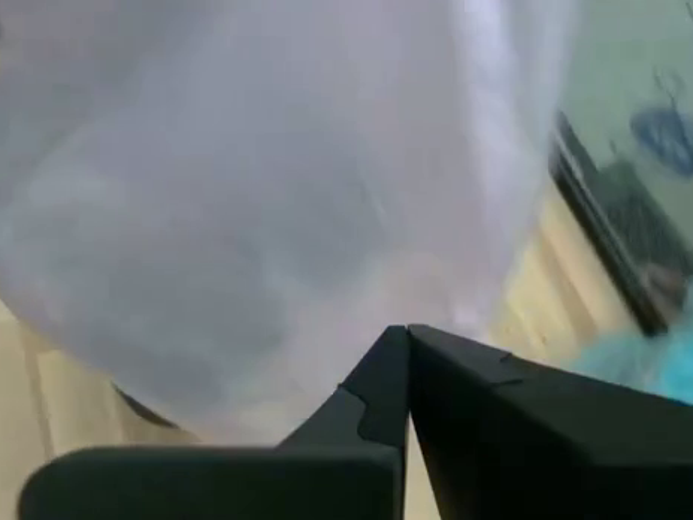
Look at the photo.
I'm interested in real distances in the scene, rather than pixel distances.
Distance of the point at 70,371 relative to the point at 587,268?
About 546 mm

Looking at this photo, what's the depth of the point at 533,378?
About 65 mm

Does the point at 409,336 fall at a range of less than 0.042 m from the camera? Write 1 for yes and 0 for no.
0

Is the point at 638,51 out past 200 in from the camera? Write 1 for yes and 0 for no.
0

